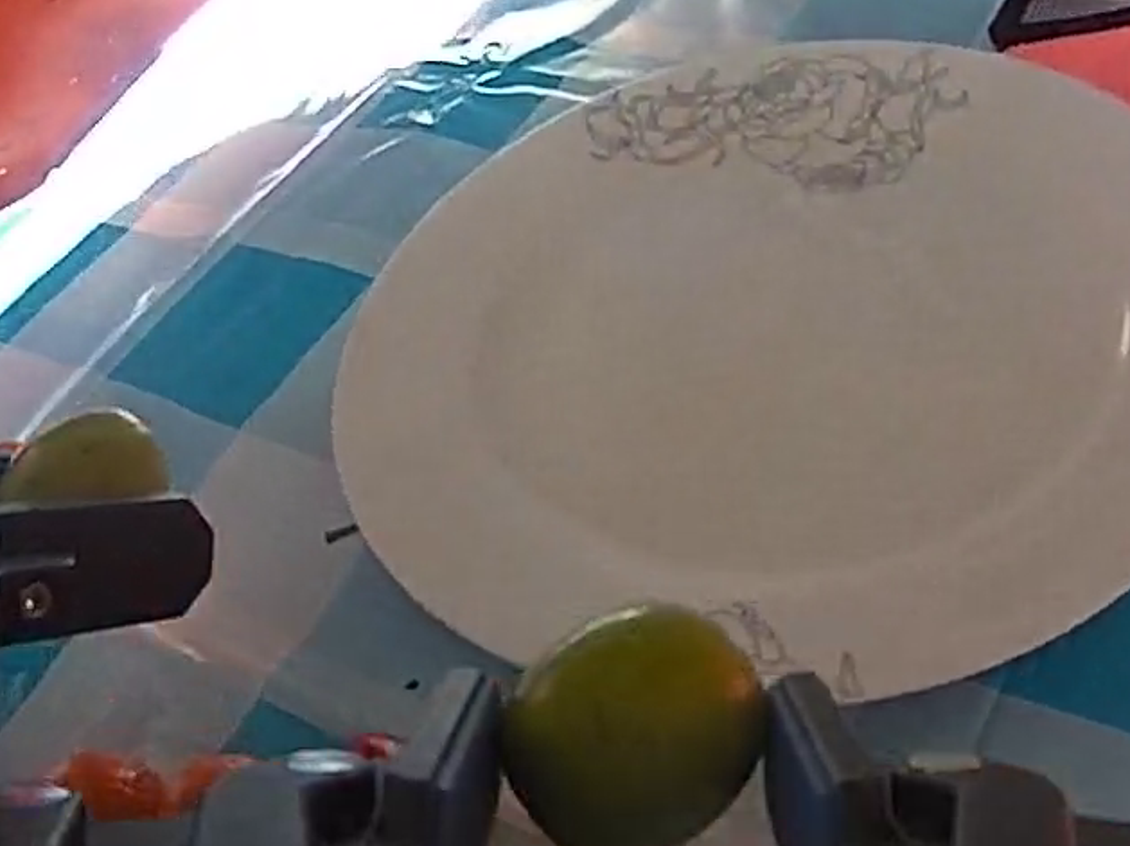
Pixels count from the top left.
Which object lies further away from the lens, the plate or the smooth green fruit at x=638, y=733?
The plate.
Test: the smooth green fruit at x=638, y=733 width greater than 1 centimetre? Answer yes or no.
Yes.
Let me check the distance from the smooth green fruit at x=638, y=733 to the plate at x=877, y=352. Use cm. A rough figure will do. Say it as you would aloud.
Seventeen centimetres.
